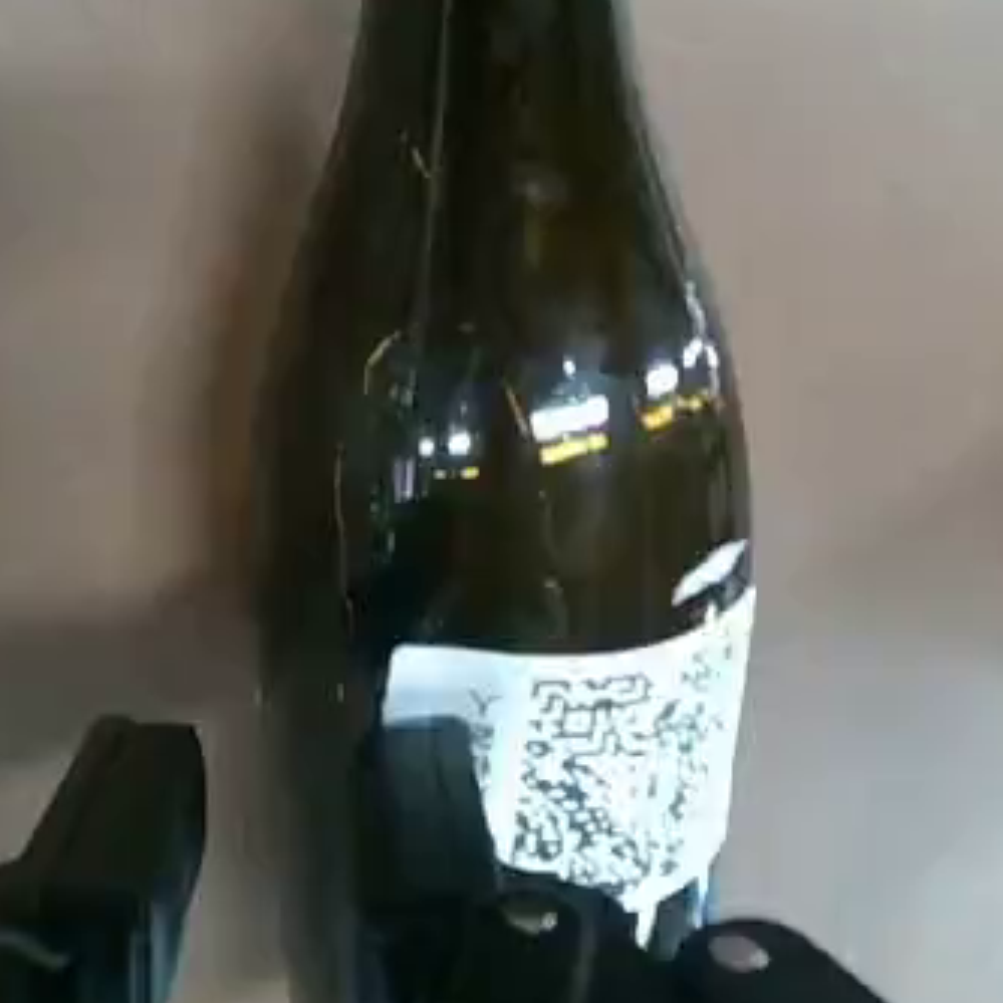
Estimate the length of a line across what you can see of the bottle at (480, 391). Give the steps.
Actual size ≈ 7.0 cm
Edges: (266, 391), (733, 391)
Size in the image = 733 - 266 = 467 px
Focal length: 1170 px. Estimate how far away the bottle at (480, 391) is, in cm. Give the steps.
Distance = focal length × actual size / size in the image = 1170 × 7.0 / 467 = 17.5 cm
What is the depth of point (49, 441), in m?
0.201
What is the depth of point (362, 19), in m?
0.167
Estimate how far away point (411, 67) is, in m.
0.159
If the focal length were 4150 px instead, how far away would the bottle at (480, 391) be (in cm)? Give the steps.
Distance = focal length × actual size / size in the image = 4150 × 7.0 / 467 = 62.2 cm
